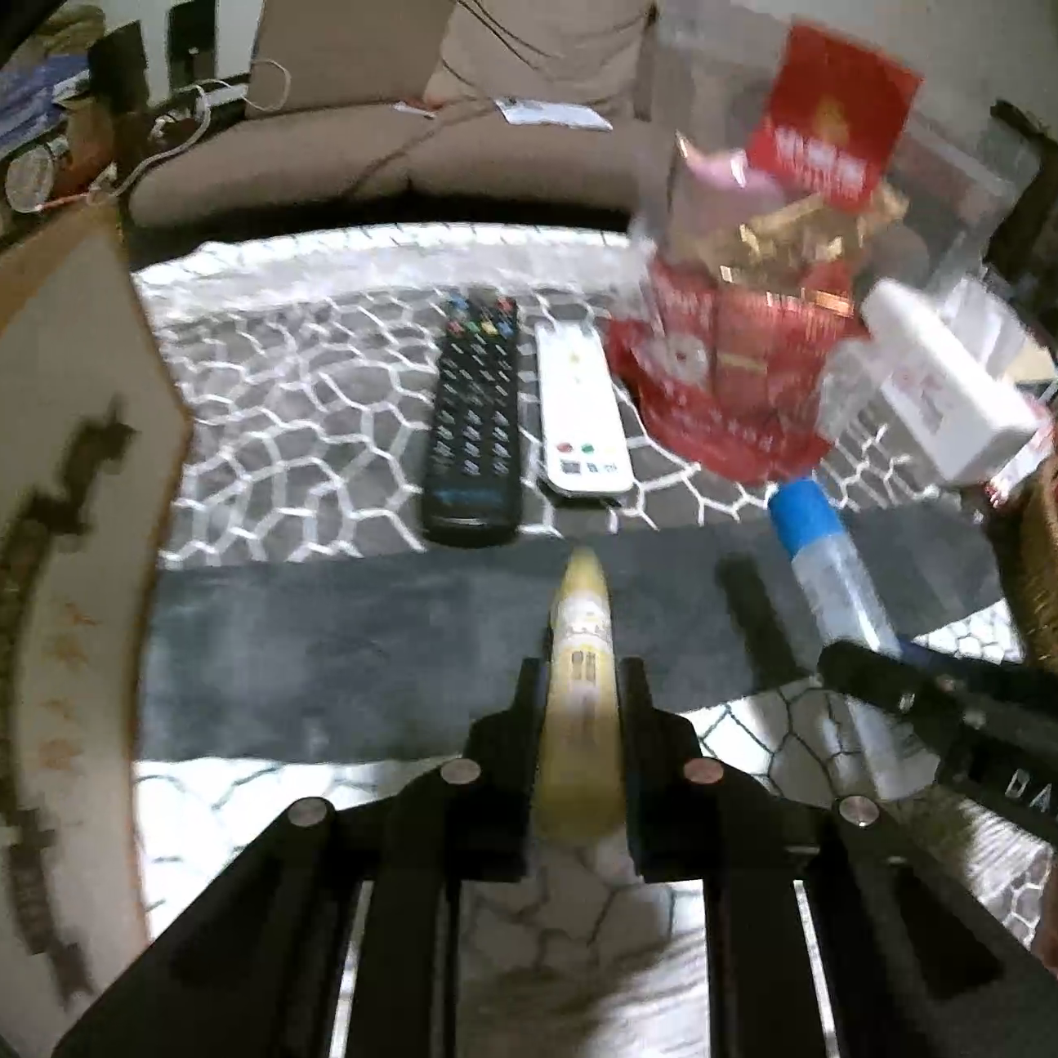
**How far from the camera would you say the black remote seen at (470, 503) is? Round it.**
Approx. 21 centimetres.

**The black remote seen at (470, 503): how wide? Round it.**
Approx. 4 centimetres.

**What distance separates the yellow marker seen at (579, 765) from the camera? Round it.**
Approx. 9 centimetres.

